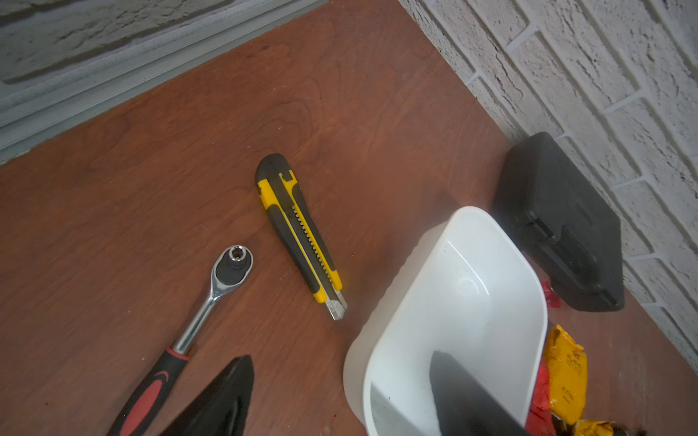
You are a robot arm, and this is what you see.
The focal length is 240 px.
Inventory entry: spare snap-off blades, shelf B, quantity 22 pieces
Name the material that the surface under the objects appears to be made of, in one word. Wood
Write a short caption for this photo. A ratchet and a utility knife lie beside a white container near a brick-patterned wall.
Can you estimate how far the ratchet wrench at 204,313 is from the yellow utility knife at 299,233? 0.098 m
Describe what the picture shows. Seen from above, a ratchet with a red and black handle, a yellow and black utility knife, an empty-looking white container, a black case and some red and yellow wrappers sit on a brown wooden surface next to a white brick-patterned wall.
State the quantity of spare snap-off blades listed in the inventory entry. The entry lists 22 pieces.
